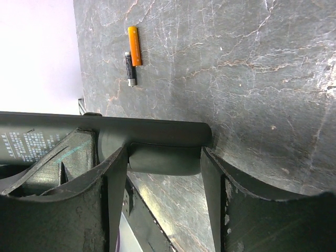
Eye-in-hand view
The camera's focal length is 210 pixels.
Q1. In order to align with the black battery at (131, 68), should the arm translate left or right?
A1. left

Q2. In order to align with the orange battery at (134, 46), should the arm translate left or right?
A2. left

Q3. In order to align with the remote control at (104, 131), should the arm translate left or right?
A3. left

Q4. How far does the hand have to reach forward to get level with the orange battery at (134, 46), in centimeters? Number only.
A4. 13.7

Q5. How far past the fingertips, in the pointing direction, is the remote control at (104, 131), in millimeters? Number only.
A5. 16

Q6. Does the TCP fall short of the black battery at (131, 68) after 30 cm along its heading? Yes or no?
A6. No.

